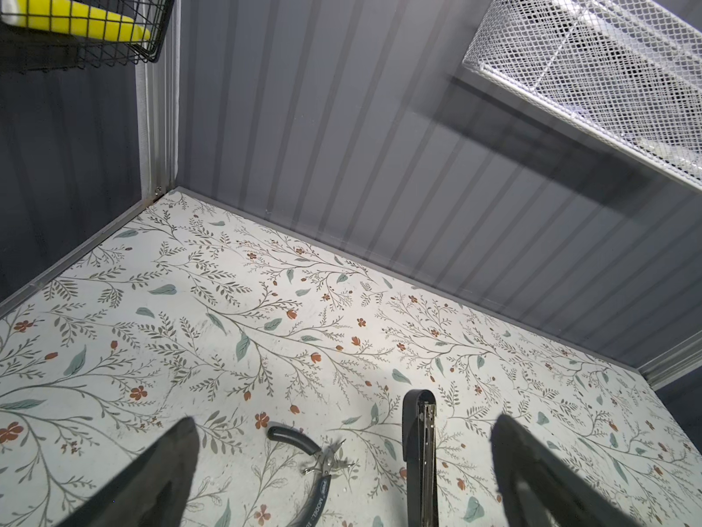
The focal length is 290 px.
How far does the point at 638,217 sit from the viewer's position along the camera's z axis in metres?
0.548

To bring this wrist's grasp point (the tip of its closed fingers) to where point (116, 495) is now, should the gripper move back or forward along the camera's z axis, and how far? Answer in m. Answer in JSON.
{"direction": "back", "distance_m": 0.031}

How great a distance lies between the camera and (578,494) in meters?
0.065

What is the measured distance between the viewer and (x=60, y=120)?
346 mm

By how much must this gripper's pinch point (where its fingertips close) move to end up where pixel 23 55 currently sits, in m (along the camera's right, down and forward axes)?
(-0.166, -0.151, 0.054)

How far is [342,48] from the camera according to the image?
1.460ft

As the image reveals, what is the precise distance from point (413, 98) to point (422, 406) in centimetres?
42.0

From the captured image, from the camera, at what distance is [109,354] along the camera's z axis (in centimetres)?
31.2

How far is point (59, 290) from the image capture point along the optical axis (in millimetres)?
337

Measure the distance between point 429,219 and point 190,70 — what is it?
483 mm

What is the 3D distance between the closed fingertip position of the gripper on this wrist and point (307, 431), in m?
0.277

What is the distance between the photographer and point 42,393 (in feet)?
0.879

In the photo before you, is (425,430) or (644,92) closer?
(425,430)

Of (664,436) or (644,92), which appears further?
(664,436)

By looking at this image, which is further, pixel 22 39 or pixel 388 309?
pixel 388 309

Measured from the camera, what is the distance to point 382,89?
18.55 inches

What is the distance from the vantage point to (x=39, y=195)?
1.143 feet

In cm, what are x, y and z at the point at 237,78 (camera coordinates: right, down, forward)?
(-18.7, -28.2, 47.9)

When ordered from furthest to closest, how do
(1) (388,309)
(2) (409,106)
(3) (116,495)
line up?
(1) (388,309)
(2) (409,106)
(3) (116,495)

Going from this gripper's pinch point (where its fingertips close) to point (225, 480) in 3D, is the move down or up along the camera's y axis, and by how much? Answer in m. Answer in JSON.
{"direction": "down", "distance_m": 0.140}

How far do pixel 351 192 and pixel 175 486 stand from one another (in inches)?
20.79

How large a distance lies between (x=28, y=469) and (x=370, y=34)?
1.920ft

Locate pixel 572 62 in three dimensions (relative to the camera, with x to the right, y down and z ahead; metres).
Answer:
(0.242, -0.206, 0.329)

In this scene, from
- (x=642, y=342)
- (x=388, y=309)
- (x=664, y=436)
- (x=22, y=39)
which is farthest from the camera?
(x=642, y=342)

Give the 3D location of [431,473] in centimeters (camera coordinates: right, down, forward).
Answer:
(7.4, 18.0, 27.3)

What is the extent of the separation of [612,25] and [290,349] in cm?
49.8

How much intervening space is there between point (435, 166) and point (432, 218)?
0.098m
